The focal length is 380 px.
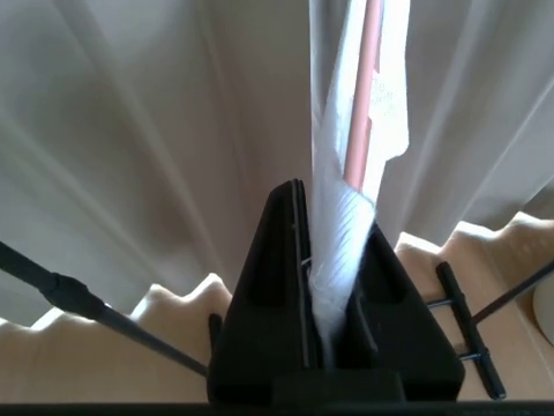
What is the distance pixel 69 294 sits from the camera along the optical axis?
39.7 cm

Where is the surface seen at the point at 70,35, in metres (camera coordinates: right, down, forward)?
(-0.251, -0.211, 0.464)

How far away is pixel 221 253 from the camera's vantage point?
3.397ft

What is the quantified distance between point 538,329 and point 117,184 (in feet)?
4.07

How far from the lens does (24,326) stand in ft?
4.31

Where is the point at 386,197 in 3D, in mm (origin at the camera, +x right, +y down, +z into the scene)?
(274, -29, 940)

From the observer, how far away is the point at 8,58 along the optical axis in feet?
1.55

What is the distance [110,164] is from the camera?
67.0 cm

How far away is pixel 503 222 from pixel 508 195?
0.17 metres

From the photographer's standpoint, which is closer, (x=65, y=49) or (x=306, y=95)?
(x=65, y=49)

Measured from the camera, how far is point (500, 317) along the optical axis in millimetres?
1161

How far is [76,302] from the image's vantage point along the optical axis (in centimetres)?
40.9

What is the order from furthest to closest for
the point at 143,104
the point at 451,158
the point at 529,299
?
1. the point at 529,299
2. the point at 451,158
3. the point at 143,104

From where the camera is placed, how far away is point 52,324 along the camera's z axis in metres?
1.32

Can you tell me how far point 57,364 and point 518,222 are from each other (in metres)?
1.65

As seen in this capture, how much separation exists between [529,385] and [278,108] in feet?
3.51

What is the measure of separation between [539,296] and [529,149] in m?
0.47

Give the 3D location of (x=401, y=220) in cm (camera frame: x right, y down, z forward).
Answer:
(36.2, 3.4, 109.2)

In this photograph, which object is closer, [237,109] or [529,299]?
[237,109]

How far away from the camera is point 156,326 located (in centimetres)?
126.9

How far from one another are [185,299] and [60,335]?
435mm

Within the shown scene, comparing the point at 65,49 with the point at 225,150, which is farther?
the point at 225,150

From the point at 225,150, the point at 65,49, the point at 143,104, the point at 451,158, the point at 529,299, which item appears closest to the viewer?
the point at 65,49
